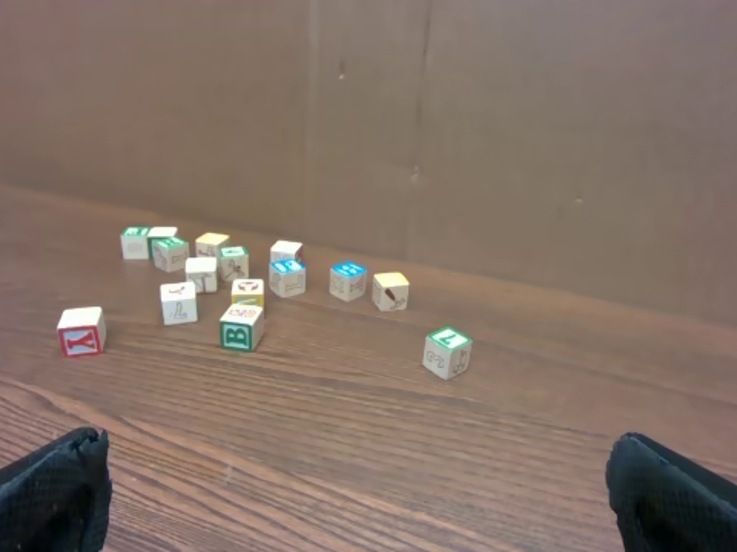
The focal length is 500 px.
Suppose something hits the small cube at pixel [83, 321] on the side opposite the teal-faced cube at pixel [349, 275]. Does the small cube at pixel [83, 321] move left or right in the image?
Answer:
Right.
Coming at the wooden cube at pixel [243, 321] from the same side as the small cube at pixel [83, 321]: is that the right or left in the camera image?
Answer:
Left.
To back off from the wooden cube at pixel [243, 321], should the gripper head right or left in the camera's view?
Answer:
Right.
